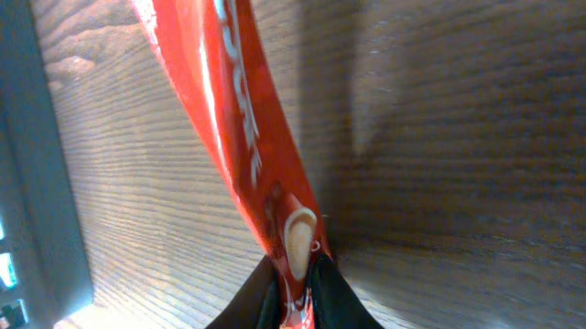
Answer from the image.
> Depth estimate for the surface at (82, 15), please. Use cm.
Close to 17.2 centimetres.
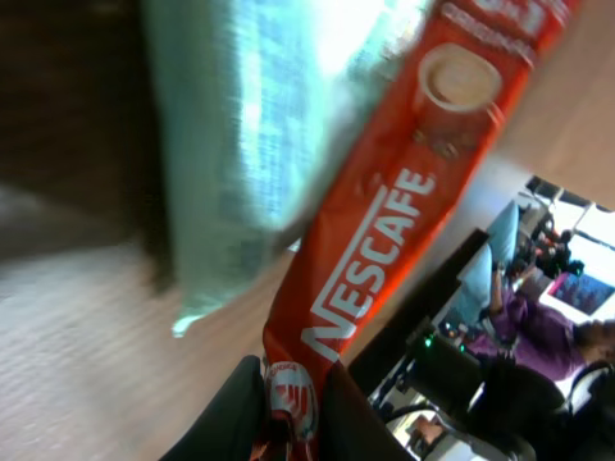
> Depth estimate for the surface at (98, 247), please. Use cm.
Close to 8.4 centimetres.
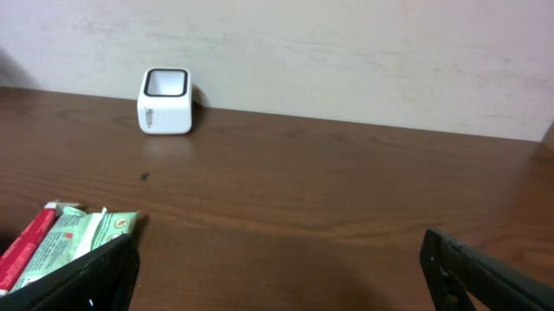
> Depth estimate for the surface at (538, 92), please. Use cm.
Close to 56.0 centimetres.
